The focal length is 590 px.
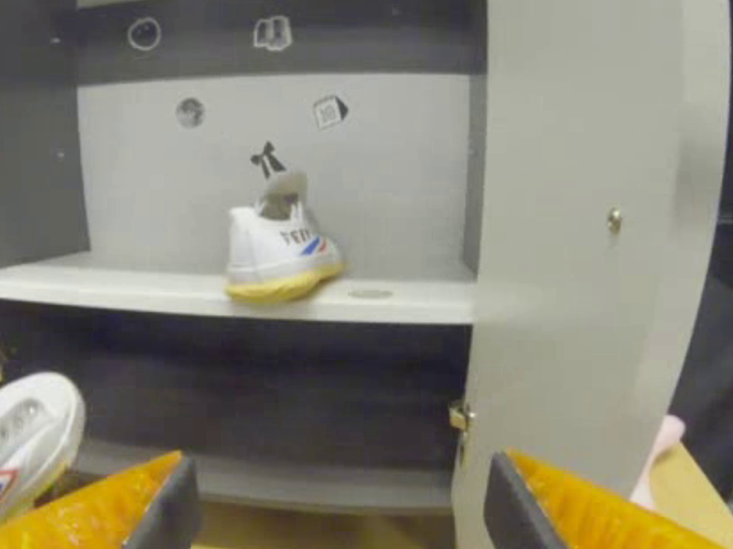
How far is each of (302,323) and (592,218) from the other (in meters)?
0.559

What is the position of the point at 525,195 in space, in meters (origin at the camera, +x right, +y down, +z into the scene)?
(0.086, -0.048, 0.300)

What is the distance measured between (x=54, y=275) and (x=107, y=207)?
23.3 centimetres

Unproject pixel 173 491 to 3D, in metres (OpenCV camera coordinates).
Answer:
(-0.048, 0.063, 0.129)

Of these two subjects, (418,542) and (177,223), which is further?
(177,223)

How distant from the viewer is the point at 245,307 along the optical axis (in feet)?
1.423

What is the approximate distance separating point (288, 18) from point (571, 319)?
21.08 inches

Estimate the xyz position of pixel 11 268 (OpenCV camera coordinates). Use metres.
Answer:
(-0.371, -0.003, 0.518)

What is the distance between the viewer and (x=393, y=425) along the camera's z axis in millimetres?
595

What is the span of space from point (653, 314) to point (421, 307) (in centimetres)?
27.4

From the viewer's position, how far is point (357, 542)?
0.556 m

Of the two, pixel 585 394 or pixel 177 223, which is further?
pixel 177 223

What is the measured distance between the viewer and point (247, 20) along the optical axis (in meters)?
0.594

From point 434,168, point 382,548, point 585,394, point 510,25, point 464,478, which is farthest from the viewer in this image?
point 434,168

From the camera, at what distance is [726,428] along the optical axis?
1063 millimetres

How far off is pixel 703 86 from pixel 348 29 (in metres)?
0.540

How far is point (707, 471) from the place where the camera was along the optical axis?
111.1 centimetres

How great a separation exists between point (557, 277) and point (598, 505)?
0.499ft

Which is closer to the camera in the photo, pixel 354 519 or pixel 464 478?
pixel 464 478

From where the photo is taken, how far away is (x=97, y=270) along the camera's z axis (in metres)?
0.533

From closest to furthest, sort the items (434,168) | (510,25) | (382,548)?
(510,25)
(382,548)
(434,168)

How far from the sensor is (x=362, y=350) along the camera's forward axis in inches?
28.93

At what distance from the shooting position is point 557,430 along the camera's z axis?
0.785ft
